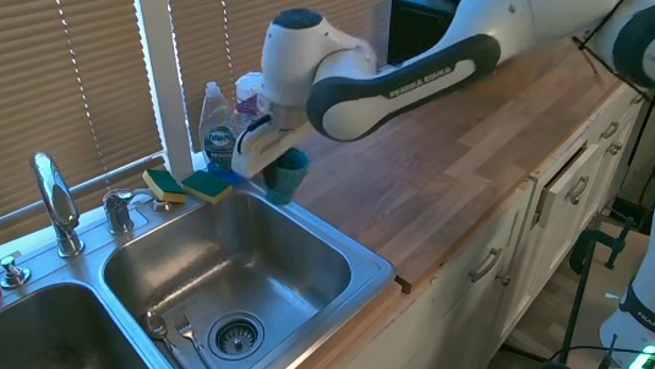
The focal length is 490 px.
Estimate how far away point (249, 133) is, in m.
0.76
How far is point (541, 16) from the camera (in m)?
0.61
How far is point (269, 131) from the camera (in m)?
0.78
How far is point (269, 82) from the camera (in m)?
0.75
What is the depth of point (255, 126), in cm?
76.0
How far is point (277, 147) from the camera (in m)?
0.83
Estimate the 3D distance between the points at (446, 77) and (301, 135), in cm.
32.1
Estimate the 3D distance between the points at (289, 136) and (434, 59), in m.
0.31
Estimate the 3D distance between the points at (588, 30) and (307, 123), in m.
0.45
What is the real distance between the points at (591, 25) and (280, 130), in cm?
46.1
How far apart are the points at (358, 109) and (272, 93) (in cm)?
16.2
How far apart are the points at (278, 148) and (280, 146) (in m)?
0.006
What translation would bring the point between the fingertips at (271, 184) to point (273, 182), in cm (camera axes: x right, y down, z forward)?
0.6, -0.7, -2.5
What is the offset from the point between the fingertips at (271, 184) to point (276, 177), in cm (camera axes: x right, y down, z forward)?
1.1, -1.6, -2.8
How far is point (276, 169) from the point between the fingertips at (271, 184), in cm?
5.5
